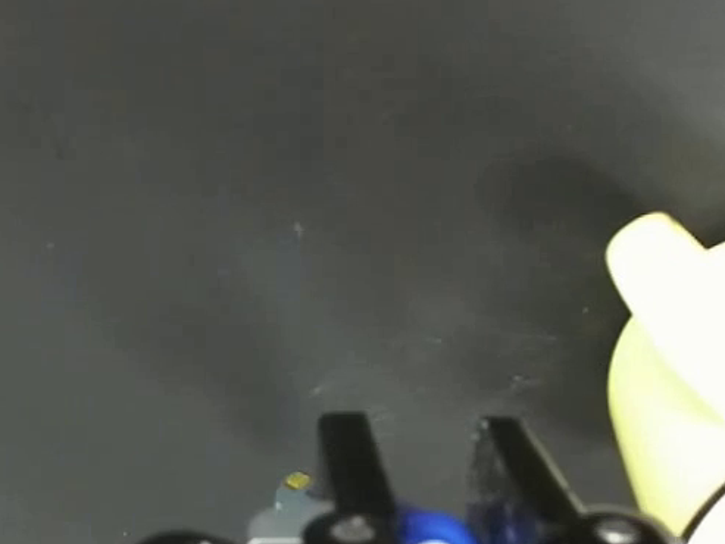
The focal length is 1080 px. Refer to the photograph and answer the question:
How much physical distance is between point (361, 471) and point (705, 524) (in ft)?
0.35

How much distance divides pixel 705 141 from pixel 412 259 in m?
0.08

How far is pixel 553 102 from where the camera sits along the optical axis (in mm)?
276

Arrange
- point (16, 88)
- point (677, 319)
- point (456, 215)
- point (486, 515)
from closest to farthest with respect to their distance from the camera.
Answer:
1. point (486, 515)
2. point (677, 319)
3. point (16, 88)
4. point (456, 215)

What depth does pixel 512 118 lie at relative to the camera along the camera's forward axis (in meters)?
0.28

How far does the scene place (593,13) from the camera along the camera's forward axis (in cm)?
26.7

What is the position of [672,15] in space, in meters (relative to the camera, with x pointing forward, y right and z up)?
(0.268, 0.071, 0.059)

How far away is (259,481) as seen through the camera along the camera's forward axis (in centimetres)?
33.0

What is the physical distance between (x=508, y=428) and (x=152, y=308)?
0.522 feet

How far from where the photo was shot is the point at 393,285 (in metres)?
0.30

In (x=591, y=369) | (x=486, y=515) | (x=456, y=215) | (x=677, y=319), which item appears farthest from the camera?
(x=591, y=369)

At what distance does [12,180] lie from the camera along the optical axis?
281mm

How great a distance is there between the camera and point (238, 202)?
0.29 m

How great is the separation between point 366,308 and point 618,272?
0.257ft

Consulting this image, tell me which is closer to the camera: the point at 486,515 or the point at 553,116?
the point at 486,515

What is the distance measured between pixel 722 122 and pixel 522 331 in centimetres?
7.3

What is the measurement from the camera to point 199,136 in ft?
0.91

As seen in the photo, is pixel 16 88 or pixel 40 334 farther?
pixel 40 334

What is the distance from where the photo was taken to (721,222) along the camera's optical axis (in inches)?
11.53

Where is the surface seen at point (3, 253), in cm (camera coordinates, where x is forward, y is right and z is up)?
(29.1, -9.9, 0.5)

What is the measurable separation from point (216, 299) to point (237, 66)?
0.217 ft

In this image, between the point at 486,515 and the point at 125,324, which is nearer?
the point at 486,515

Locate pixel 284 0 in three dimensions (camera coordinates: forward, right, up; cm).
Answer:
(26.2, -1.9, 6.4)
